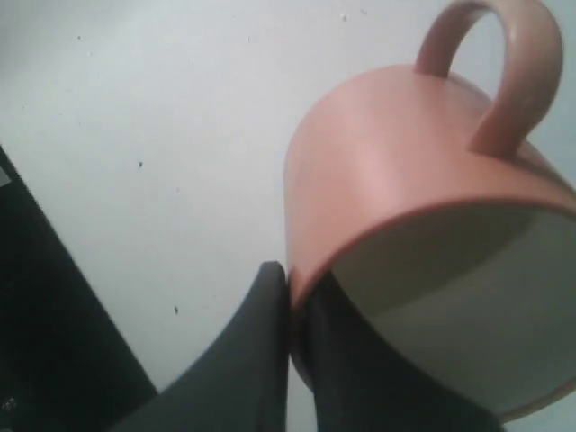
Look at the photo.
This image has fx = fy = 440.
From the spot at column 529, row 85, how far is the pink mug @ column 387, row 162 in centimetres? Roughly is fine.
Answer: approx. 3 cm
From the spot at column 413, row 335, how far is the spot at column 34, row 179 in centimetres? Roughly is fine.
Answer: approx. 26 cm
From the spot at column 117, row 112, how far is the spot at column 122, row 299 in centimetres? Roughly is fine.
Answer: approx. 12 cm
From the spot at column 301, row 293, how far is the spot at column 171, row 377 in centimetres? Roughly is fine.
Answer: approx. 23 cm
